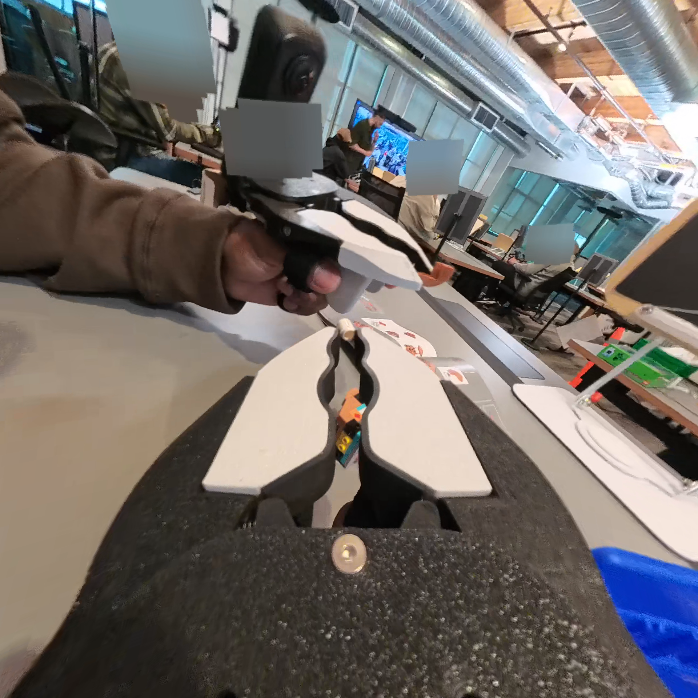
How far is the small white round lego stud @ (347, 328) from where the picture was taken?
5.4 inches
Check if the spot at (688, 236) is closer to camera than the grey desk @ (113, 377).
no
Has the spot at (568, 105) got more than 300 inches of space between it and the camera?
no
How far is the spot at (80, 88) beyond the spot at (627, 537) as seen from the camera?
34.2 inches
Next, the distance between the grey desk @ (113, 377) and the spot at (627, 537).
17.2 inches
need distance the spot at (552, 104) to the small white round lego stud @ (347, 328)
259.9 inches
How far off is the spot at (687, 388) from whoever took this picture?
59.9 inches
